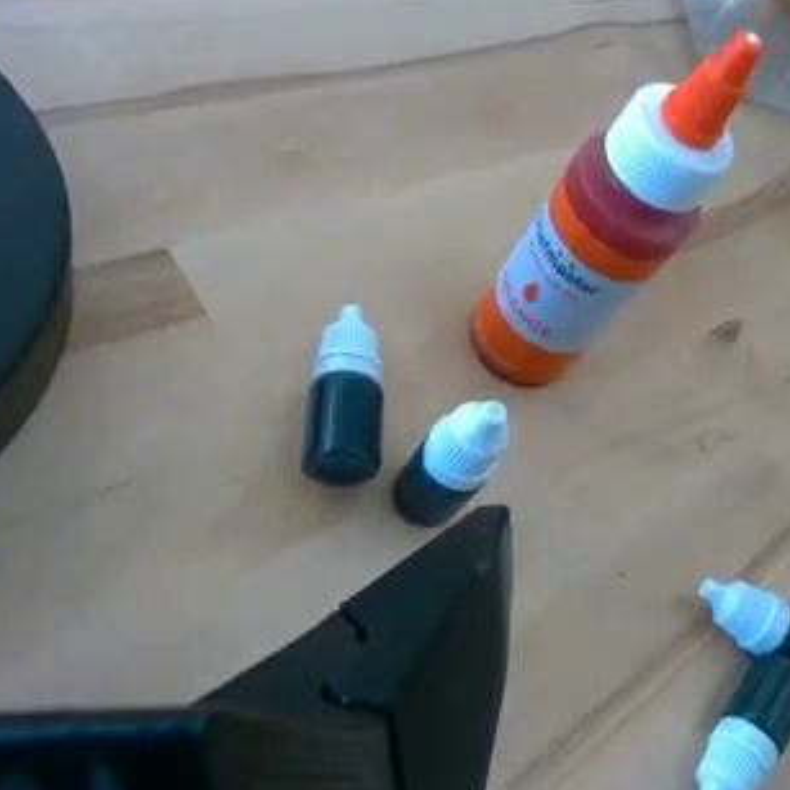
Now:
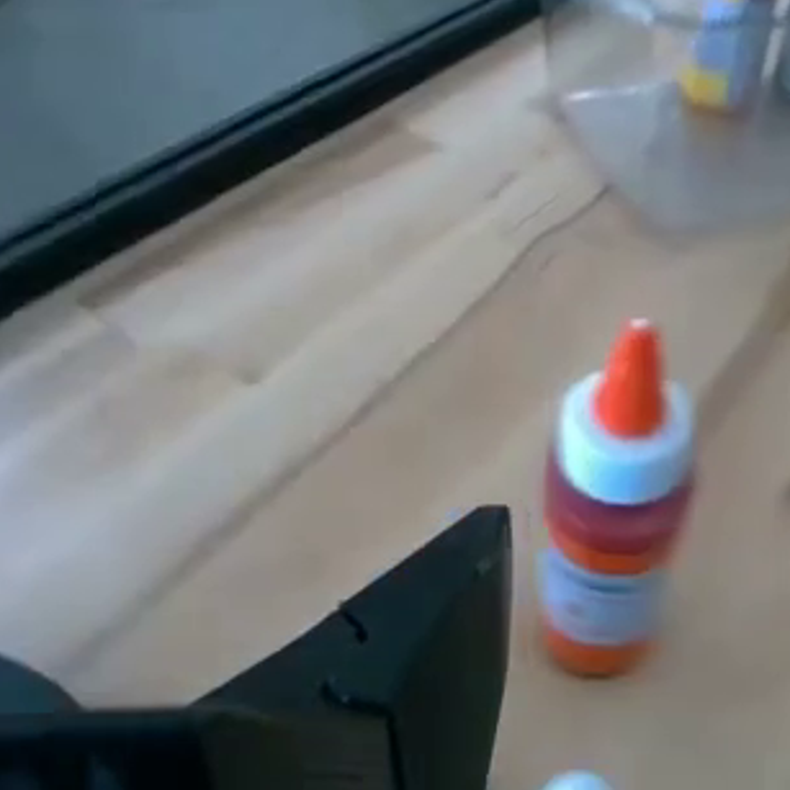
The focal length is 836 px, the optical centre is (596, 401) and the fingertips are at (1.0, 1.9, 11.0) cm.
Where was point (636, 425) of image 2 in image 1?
[697, 133]
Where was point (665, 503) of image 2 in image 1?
[678, 221]
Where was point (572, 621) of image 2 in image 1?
[523, 308]
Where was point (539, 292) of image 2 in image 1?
[583, 63]
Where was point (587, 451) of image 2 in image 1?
[643, 136]
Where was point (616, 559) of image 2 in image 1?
[605, 254]
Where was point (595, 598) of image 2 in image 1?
[560, 287]
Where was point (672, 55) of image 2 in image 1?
out of view
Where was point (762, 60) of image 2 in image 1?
out of view
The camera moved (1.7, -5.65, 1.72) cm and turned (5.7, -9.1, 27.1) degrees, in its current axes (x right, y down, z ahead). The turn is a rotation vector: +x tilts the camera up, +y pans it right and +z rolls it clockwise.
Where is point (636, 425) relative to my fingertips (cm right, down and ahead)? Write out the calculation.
In image 1: (697, 133)
Lens distortion: small
With the camera's turn undone = (697, 133) rotated by (-5.7, 9.1, -27.1) degrees = (711, 168)
Parallax in y = 168 − 425 = -257 px
Pixels from centre = 168 − 401 = -233 px
Depth = (focal length × move down − pixels from centre × move ahead) ÷ parallax = (836 × (-5.65) − (-233) × 1.72) ÷ (-257) = (-4723.4 − (-400.76)) ÷ (-257) = -4322.64 ÷ (-257) = 16.8 cm
Right of the camera = (x − centre x) × depth ÷ focal length = (636 − 596) × 16.8 ÷ 836 = 0.8 cm
Down from the camera = (y − centre y) × depth ÷ focal length = (425 − 401) × 16.8 ÷ 836 = 0.5 cm
Offset = (right, down, depth) − fingertips = (0.8, 0.5, 16.8) − (1.0, 1.9, 11.0) = (-0.2, -1.4, 5.8) cm
Between the fingers? no
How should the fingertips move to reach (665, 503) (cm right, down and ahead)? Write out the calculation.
In image 1: (678, 221)
Lens distortion: small
With the camera's turn undone = (678, 221) rotated by (-5.7, 9.1, -27.1) degrees = (734, 252)
Parallax in y = 252 − 503 = -251 px
Pixels from centre = 252 − 401 = -149 px
Depth = (focal length × move down − pixels from centre × move ahead) ÷ parallax = (836 × (-5.65) − (-149) × 1.72) ÷ (-251) = (-4723.4 − (-256.28)) ÷ (-251) = -4467.12 ÷ (-251) = 17.8 cm
Right of the camera = (x − centre x) × depth ÷ focal length = (665 − 596) × 17.8 ÷ 836 = 1.5 cm
Down from the camera = (y − centre y) × depth ÷ focal length = (503 − 401) × 17.8 ÷ 836 = 2.2 cm
Offset = (right, down, depth) − fingertips = (1.5, 2.2, 17.8) − (1.0, 1.9, 11.0) = (0.5, 0.3, 6.8) cm
Between the fingers? no
